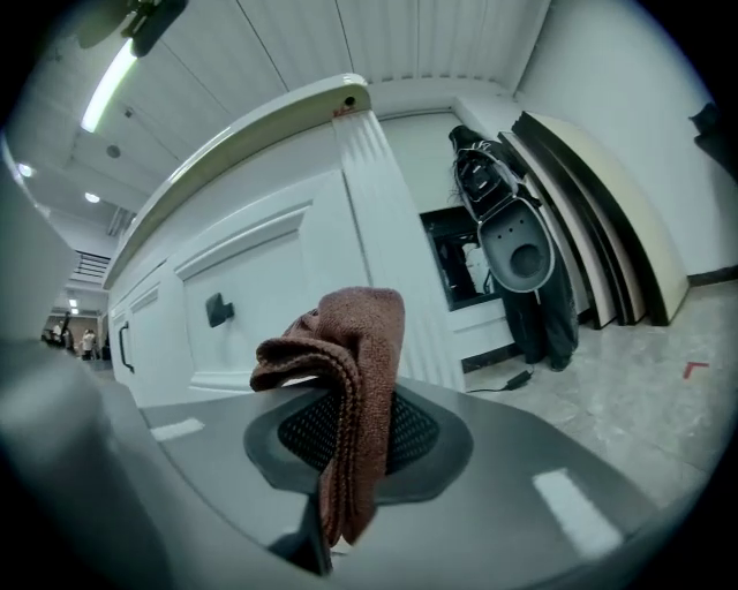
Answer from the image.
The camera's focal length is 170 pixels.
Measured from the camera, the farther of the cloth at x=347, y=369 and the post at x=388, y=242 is the post.
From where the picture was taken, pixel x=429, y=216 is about one hundred thirty-two centimetres away.
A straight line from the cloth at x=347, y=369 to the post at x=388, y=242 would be ten centimetres long.
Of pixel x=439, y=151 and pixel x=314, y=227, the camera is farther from pixel x=439, y=151.
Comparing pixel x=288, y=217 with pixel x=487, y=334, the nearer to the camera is pixel x=288, y=217.
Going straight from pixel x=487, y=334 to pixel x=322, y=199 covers one hundred twenty-five centimetres.
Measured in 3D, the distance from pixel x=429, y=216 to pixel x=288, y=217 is one hundred forty-one centimetres.
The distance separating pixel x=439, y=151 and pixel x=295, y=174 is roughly one hundred eighty-six centimetres.
